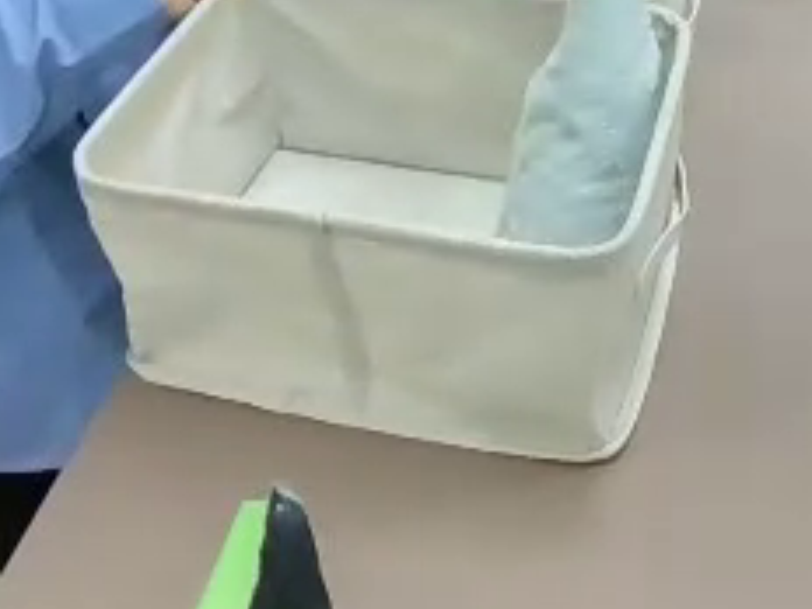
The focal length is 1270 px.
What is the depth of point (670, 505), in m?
0.598
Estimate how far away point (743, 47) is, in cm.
93.2
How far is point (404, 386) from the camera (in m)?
0.618
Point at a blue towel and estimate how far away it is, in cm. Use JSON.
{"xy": [596, 89], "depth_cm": 64.1}
